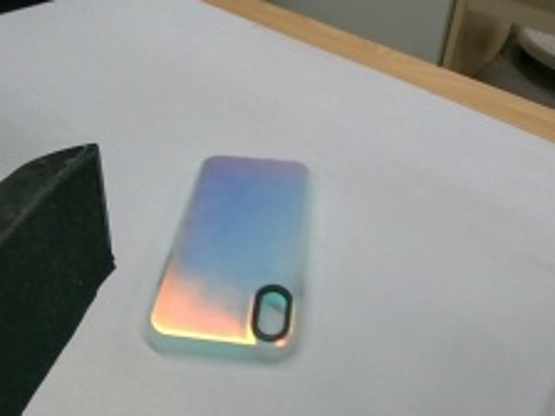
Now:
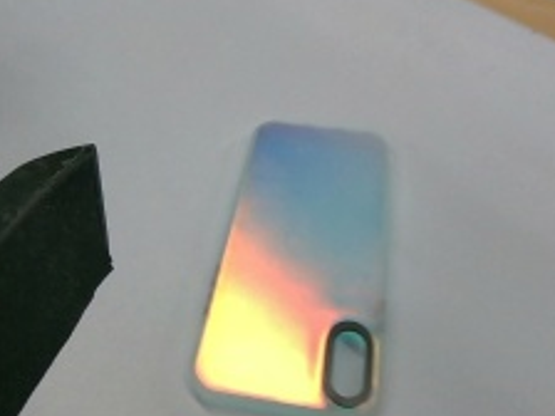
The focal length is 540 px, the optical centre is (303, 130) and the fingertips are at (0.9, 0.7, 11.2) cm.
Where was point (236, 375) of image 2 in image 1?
[183, 323]
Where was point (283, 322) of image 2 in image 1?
[221, 287]
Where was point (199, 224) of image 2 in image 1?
[155, 225]
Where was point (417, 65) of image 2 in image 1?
[337, 117]
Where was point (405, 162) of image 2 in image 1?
[326, 185]
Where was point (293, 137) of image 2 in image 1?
[234, 165]
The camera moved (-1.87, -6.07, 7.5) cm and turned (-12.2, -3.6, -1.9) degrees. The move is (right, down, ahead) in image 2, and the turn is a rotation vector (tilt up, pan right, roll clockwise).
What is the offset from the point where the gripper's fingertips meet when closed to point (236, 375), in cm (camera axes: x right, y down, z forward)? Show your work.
Same point in image 1: (183, 323)
Lens distortion: small
With the camera's turn undone = (183, 323) rotated by (12.2, 3.6, 1.9) degrees = (219, 196)
Parallax in y = 196 − 375 = -179 px
Pixels from centre = 196 − 130 = 66 px
Depth = (focal length × move down − pixels from centre × move ahead) ÷ parallax = (540 × (-6.07) − 66 × 7.5) ÷ (-179) = (-3277.8 − 495) ÷ (-179) = -3772.8 ÷ (-179) = 21.1 cm
Right of the camera = (x − centre x) × depth ÷ focal length = (236 − 303) × 21.1 ÷ 540 = -2.6 cm
Down from the camera = (y − centre y) × depth ÷ focal length = (375 − 130) × 21.1 ÷ 540 = 9.6 cm
Offset = (right, down, depth) − fingertips = (-2.6, 9.6, 21.1) − (0.9, 0.7, 11.2) = (-3.5, 8.9, 9.9) cm
Would closing now pinch that exact spot? no
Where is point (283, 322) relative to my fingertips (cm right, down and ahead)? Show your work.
Same point in image 1: (221, 287)
Lens distortion: small
With the camera's turn undone = (221, 287) rotated by (12.2, 3.6, 1.9) degrees = (255, 165)
Parallax in y = 165 − 322 = -157 px
Pixels from centre = 165 − 130 = 35 px
Depth = (focal length × move down − pixels from centre × move ahead) ÷ parallax = (540 × (-6.07) − 35 × 7.5) ÷ (-157) = (-3277.8 − 262.5) ÷ (-157) = -3540.3 ÷ (-157) = 22.5 cm
Right of the camera = (x − centre x) × depth ÷ focal length = (283 − 303) × 22.5 ÷ 540 = -0.8 cm
Down from the camera = (y − centre y) × depth ÷ focal length = (322 − 130) × 22.5 ÷ 540 = 8.0 cm
Offset = (right, down, depth) − fingertips = (-0.8, 8.0, 22.5) − (0.9, 0.7, 11.2) = (-1.7, 7.3, 11.3) cm
Would closing now pinch that exact spot? no
